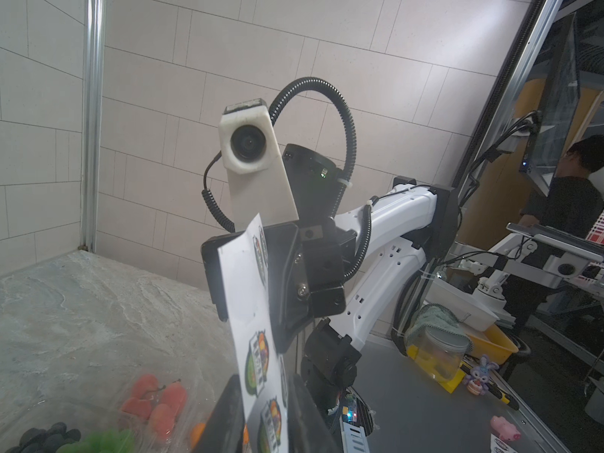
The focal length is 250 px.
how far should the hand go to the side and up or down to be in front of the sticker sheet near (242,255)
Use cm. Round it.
Left 1 cm, up 5 cm.
